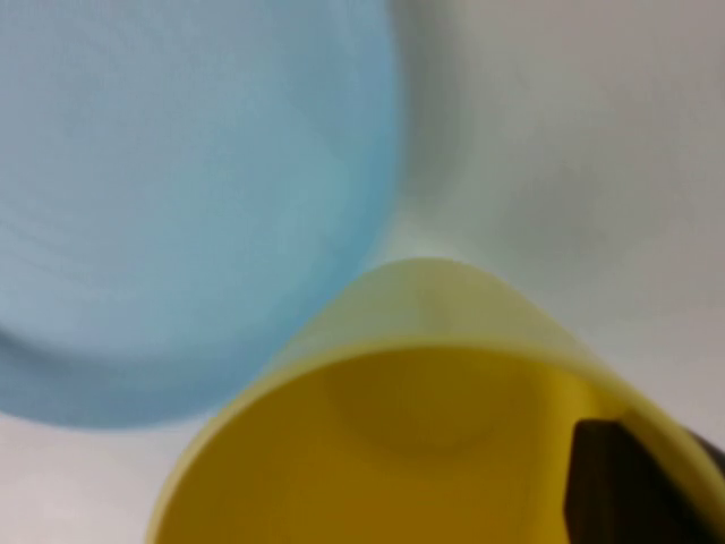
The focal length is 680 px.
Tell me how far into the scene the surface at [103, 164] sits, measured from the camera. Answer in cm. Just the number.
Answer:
22.6
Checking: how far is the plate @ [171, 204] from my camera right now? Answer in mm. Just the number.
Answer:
230
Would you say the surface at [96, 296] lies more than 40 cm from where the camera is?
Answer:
no
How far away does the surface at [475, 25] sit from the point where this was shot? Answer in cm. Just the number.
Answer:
22.2
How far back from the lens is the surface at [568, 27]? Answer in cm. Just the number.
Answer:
22.1
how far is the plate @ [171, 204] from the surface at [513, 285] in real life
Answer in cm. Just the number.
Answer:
12.2
